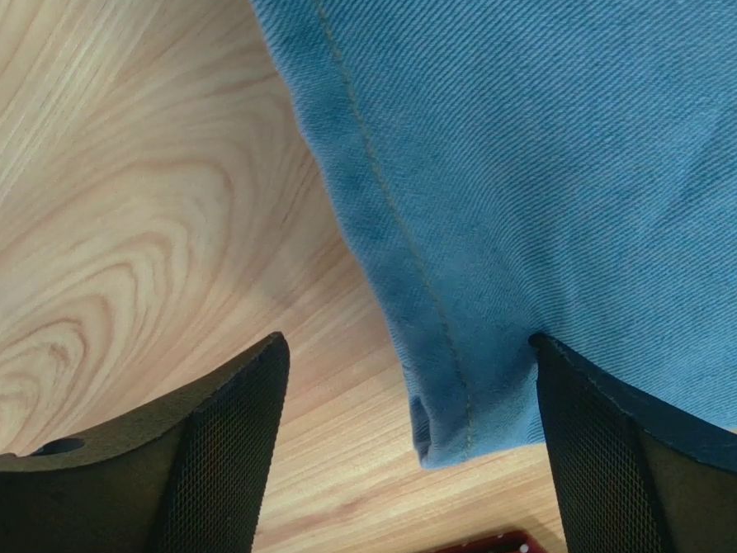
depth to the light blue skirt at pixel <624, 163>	119 mm
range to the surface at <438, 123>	124 mm
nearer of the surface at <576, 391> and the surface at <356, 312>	The surface at <576, 391>
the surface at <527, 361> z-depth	153 mm
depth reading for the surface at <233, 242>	157 mm
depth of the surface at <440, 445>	167 mm
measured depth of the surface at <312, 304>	164 mm
